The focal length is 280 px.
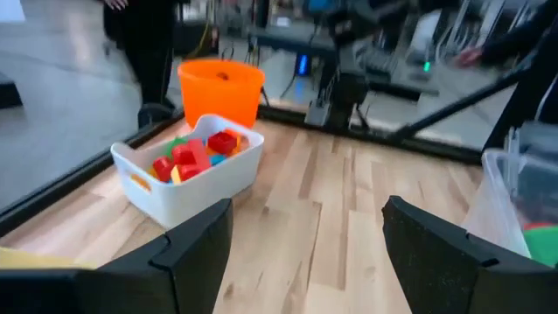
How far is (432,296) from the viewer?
0.244ft

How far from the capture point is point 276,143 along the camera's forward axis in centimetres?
63.1

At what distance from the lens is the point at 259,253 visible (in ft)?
1.185

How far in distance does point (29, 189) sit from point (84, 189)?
1673 millimetres

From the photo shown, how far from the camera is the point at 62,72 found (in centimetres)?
331.8

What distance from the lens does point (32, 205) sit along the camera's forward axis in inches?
14.26

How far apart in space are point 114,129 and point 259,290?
2463mm

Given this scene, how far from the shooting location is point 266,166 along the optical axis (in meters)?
0.542

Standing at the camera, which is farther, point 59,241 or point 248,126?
point 248,126

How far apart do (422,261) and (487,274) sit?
2.2cm

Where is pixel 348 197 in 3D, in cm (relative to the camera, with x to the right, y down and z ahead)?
(12.0, 7.0, 48.9)

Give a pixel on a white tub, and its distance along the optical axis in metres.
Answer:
[156, 191], 0.340 metres

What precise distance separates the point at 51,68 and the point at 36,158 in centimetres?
214.4

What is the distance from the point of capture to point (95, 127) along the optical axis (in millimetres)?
2333

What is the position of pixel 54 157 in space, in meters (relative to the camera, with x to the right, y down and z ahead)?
(-1.520, 0.006, 1.916)

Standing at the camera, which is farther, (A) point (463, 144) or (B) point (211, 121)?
(A) point (463, 144)

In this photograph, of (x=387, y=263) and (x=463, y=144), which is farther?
(x=463, y=144)

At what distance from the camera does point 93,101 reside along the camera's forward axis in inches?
108.46
